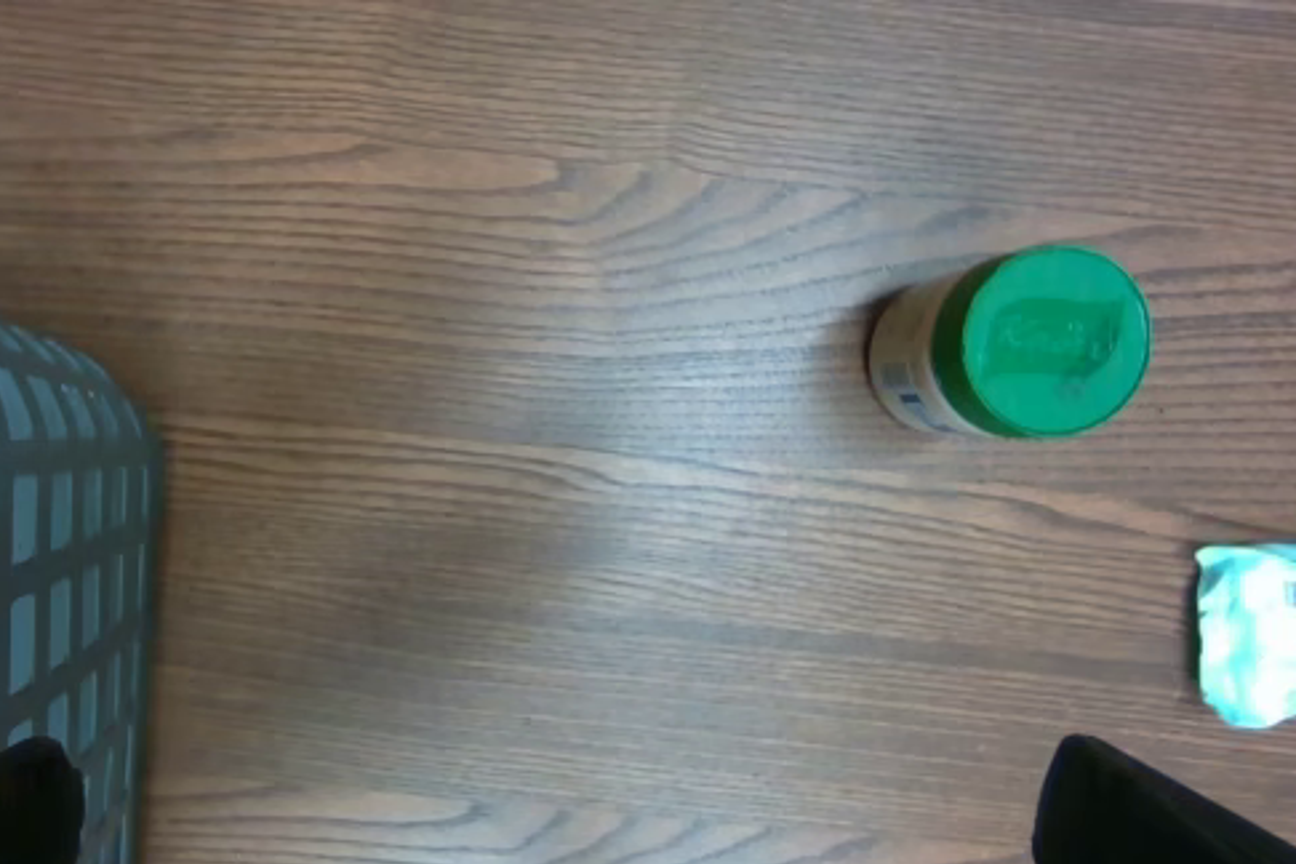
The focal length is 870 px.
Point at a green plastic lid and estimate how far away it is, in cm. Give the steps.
Location: (1044, 329)
Edge pixels: (934, 341), (1148, 341)
Size in pixels = 1148 − 934 = 214 px
Physical size ≈ 6.9 cm
Depth = focal length × physical size / size in pixels = 870 × 6.9 / 214 = 28.1 cm
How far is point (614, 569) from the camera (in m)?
0.39
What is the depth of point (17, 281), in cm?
37.5
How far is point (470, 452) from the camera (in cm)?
38.0
